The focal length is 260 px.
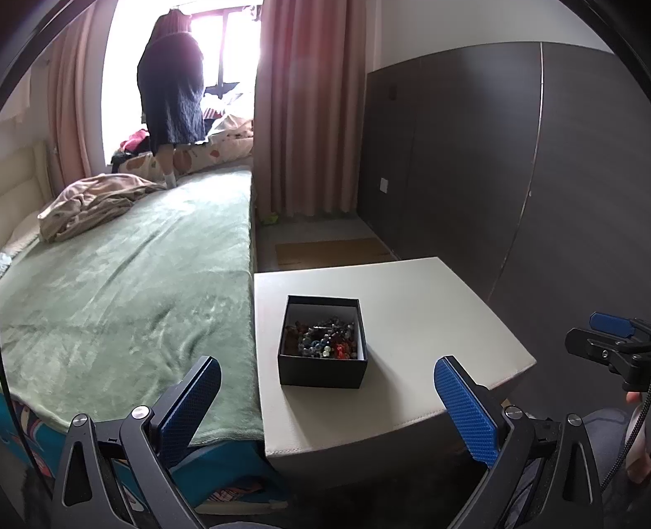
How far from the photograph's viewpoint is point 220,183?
1.23 meters

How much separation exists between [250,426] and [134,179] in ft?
5.65

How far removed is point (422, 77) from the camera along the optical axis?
3.159 ft

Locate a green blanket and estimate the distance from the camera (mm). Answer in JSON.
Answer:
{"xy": [129, 293], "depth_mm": 424}

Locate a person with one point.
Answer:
[173,86]

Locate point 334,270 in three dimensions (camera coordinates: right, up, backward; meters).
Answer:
(0.018, -0.012, -0.541)

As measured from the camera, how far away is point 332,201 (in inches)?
74.53

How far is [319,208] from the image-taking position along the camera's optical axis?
1.91 meters

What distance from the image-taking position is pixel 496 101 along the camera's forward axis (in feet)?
1.99

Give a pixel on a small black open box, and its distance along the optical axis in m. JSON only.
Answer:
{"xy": [323, 368], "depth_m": 0.274}

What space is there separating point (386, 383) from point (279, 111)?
1.68 m

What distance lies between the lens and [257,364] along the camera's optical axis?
1.065ft

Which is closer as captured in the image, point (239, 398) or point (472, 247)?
point (239, 398)

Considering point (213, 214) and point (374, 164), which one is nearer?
point (213, 214)

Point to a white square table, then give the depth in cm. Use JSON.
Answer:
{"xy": [428, 327], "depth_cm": 40.0}

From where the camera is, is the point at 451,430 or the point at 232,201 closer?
the point at 451,430

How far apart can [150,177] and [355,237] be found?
1.56m

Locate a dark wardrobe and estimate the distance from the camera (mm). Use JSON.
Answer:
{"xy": [511, 161], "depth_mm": 628}

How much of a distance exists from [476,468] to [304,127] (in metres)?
1.95

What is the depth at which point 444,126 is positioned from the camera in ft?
3.02

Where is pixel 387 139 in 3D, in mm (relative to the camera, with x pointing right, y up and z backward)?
(381, 787, -1430)

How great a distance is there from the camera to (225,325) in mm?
382
